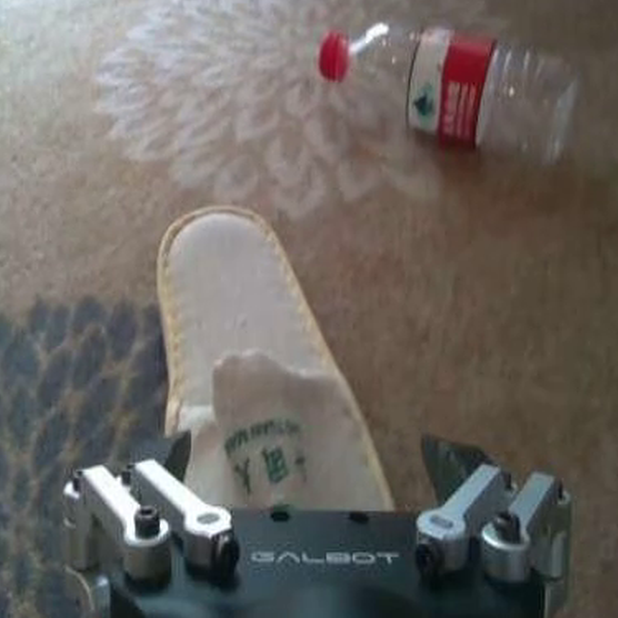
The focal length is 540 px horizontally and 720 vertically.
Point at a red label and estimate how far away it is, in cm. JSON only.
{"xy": [468, 53], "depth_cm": 42.8}
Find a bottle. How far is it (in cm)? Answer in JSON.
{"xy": [473, 93], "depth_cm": 42.4}
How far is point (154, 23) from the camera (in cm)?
65.6
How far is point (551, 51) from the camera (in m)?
0.560
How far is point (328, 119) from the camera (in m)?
0.501
